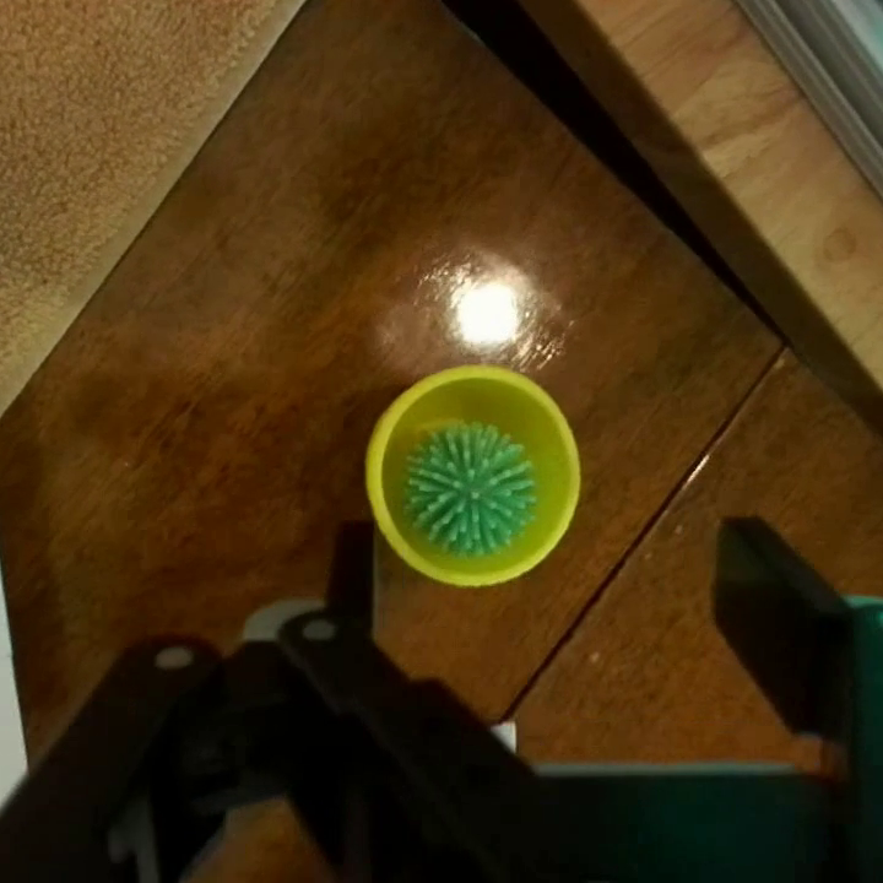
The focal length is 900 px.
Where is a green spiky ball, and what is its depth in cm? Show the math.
Position in the image: (472, 486)
Edge pixels: (470, 423), (470, 556)
Apparent size = 556 - 423 = 133 px
Physical size ≈ 3.8 cm
Distance = focal length × physical size / apparent size = 900 × 3.8 / 133 = 25.7 cm
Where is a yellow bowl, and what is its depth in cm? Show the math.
Position in the image: (477, 394)
Edge pixels: (449, 369), (497, 582)
Apparent size = √((497 - 449)² + (582 - 369)²) = 218 px
Physical size ≈ 5.8 cm
Distance = focal length × physical size / apparent size = 900 × 5.8 / 218 = 23.9 cm
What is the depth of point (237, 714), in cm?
11.3
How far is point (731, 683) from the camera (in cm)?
30.1
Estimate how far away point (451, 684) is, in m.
0.278
